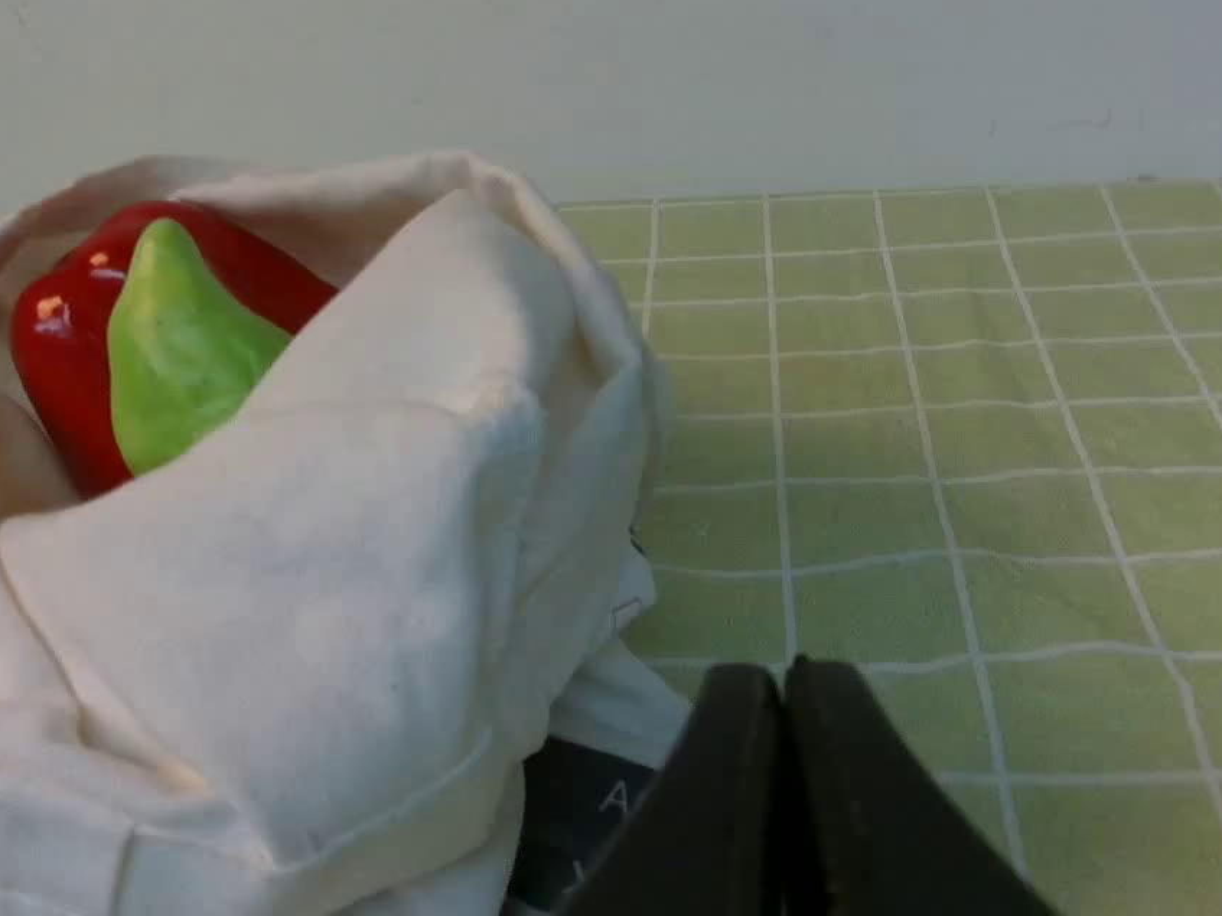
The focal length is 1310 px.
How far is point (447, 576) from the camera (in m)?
0.204
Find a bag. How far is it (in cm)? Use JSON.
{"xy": [293, 569], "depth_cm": 20.3}
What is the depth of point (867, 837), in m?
0.084
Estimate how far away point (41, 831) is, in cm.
20.3
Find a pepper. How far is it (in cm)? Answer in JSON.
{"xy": [64, 352], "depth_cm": 30.9}
